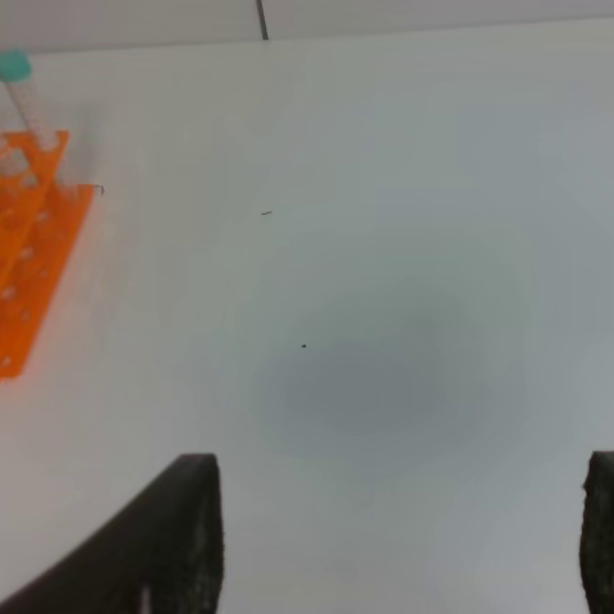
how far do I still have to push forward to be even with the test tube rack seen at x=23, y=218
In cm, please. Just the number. 35.6
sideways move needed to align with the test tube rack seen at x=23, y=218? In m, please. 0.213 to the left
